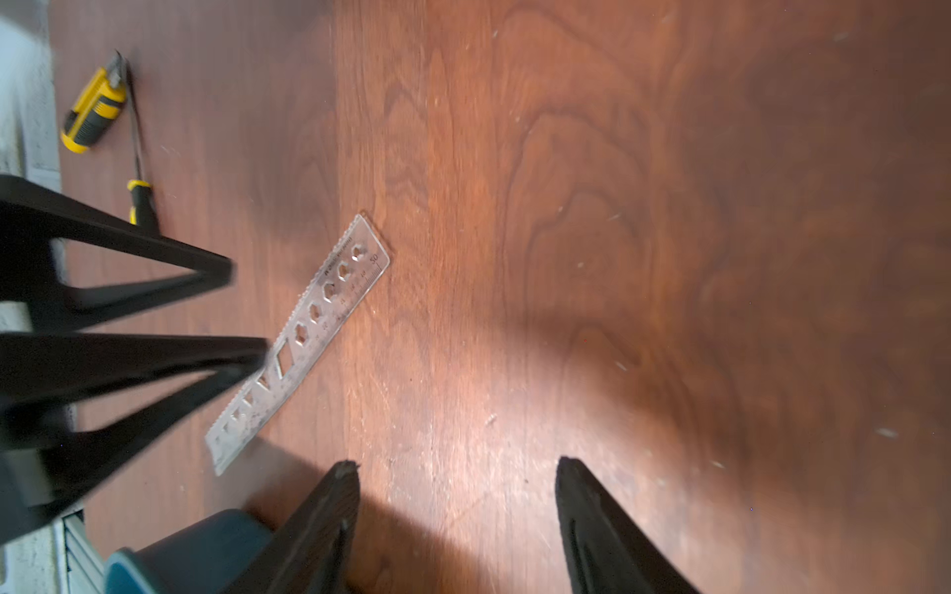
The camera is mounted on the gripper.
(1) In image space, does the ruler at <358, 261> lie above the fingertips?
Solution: Yes
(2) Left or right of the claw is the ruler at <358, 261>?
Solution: Left
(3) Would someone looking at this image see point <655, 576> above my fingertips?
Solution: No
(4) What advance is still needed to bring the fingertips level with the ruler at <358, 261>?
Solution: 9.6 cm
